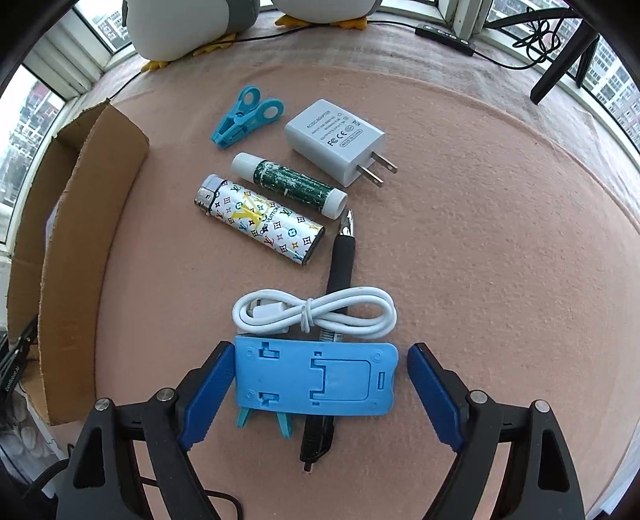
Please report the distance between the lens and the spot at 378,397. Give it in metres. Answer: 0.103 metres
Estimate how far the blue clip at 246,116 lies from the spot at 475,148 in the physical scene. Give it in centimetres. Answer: 15.6 centimetres
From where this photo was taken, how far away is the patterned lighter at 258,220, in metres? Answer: 0.123 metres
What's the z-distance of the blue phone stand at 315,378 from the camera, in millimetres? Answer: 104 millimetres
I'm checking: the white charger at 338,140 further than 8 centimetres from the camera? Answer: yes
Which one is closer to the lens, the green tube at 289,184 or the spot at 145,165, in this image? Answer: the green tube at 289,184
